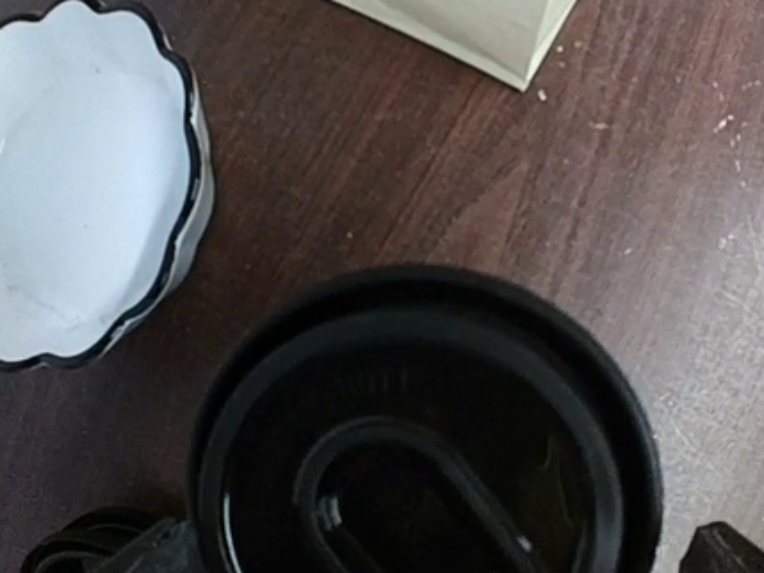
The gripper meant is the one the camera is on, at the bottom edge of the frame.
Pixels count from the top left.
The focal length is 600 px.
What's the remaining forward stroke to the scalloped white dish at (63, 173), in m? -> Estimated 0.144m.
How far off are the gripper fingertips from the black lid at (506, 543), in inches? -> It measures 0.4in.
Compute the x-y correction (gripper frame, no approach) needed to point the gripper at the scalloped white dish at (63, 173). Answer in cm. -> It's 15.7cm left and 2.9cm up in the gripper's frame.
